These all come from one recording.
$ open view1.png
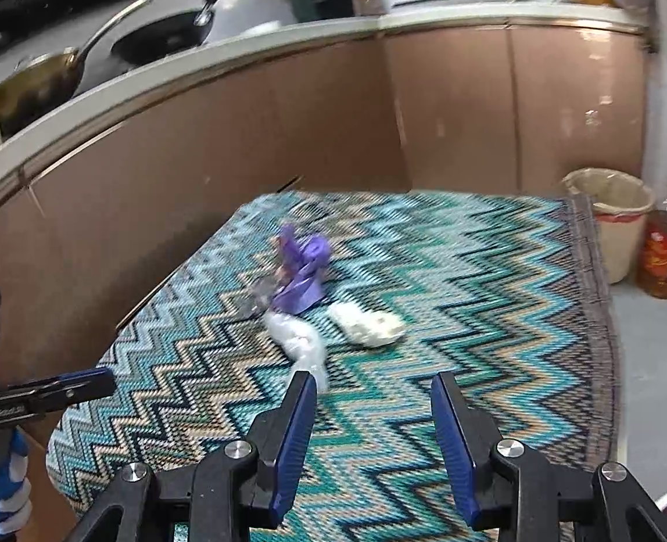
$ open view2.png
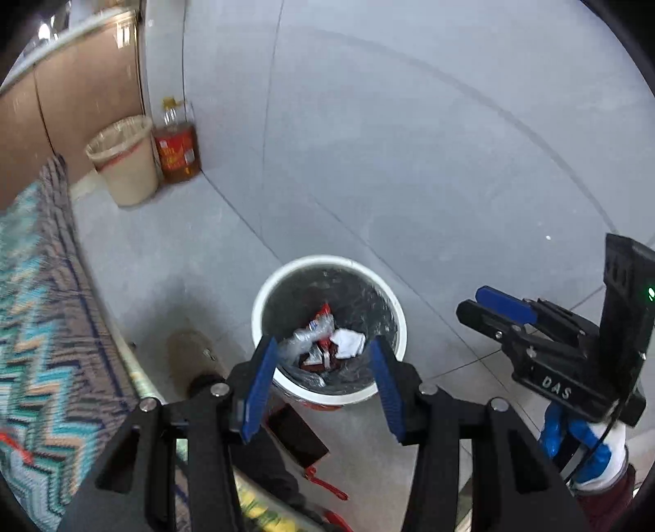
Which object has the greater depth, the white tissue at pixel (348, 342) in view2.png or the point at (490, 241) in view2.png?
white tissue at pixel (348, 342) in view2.png

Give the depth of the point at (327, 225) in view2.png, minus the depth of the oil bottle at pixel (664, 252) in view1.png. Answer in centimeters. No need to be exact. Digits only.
-18

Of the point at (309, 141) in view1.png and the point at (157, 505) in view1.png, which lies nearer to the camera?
point at (157, 505) in view1.png

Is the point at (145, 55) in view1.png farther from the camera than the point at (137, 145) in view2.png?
Yes.

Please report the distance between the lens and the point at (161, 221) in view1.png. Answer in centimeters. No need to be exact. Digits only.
61

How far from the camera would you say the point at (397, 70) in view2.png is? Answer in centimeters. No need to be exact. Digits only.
21

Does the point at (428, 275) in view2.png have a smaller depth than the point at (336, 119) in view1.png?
Yes.

